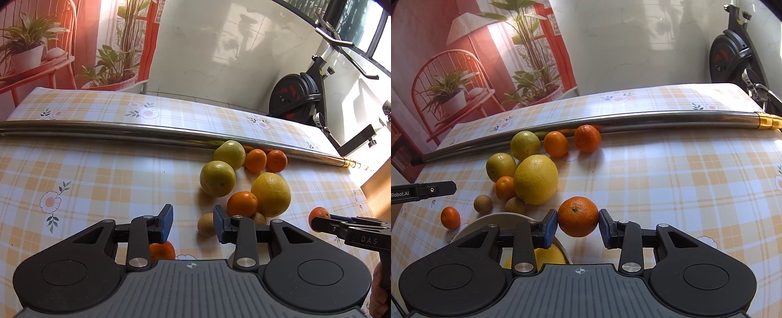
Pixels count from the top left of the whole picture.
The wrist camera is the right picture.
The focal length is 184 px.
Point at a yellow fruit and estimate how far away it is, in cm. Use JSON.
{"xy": [550, 256], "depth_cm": 14.1}
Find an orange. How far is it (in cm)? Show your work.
Location: (578, 216)
Endpoints: (577, 196), (577, 237)
Apparent span = 237 - 196 = 41 px
Physical span ≈ 3.0 cm
Depth = focal length × physical span / apparent span = 184 × 3.0 / 41 = 13.5 cm
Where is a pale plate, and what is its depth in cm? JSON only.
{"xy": [496, 219], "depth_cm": 20.2}
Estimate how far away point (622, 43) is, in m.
1.01
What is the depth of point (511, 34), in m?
0.71
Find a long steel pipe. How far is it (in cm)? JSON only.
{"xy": [635, 117], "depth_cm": 25.3}
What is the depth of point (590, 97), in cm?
38.6
